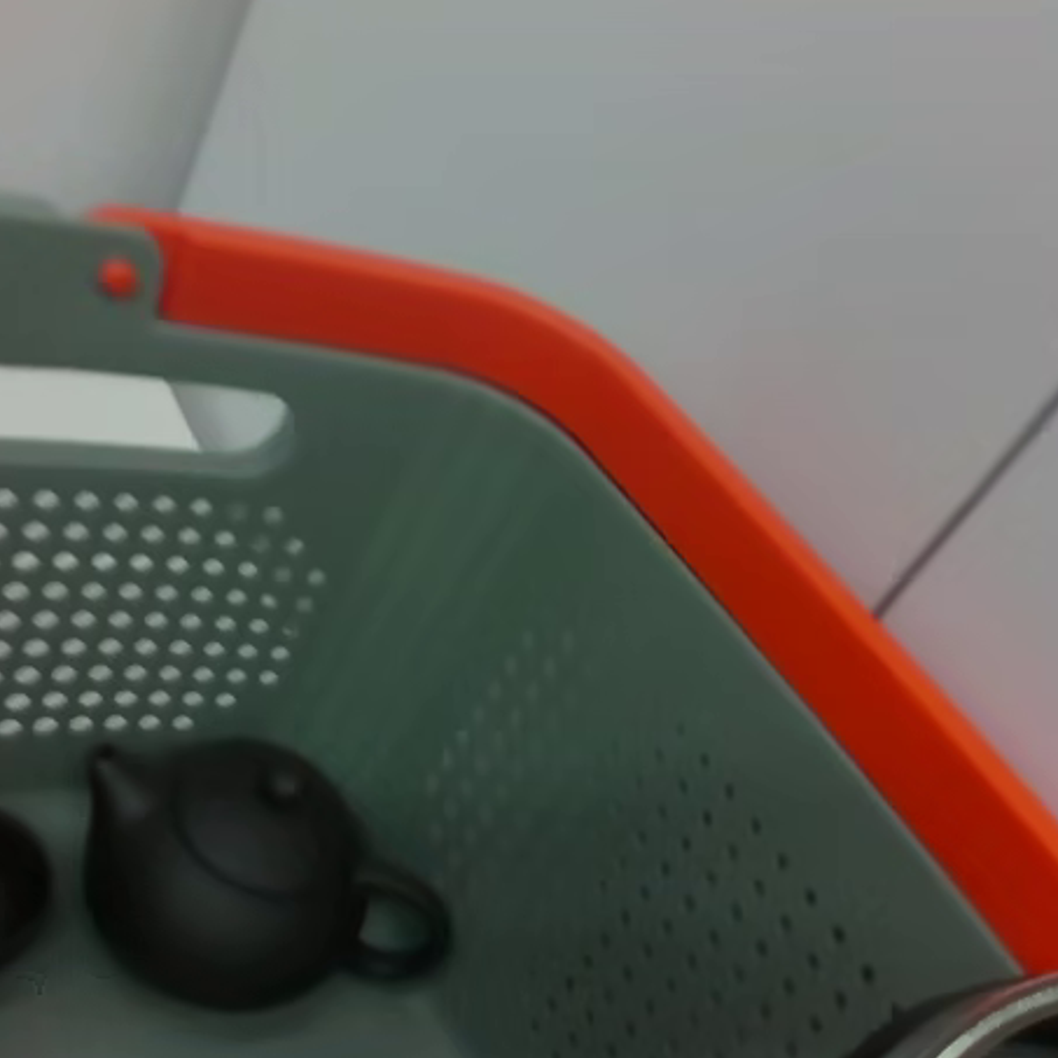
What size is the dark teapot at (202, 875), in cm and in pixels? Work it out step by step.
Physical span ≈ 7.9 cm
Opposite edges: (88, 884), (379, 863)
Span in the image = sqrt((379 - 88)^2 + (884 - 863)^2) = 292 px
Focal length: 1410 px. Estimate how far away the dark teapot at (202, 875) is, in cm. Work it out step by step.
Distance = focal length * physical span / span in the image = 1410 * 7.9 / 292 = 38.1 cm
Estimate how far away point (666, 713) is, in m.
0.354
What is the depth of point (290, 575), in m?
0.388
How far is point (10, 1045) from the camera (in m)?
0.362
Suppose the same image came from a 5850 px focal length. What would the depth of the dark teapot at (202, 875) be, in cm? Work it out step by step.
Distance = focal length * physical span / span in the image = 5850 * 7.9 / 292 = 158.3 cm
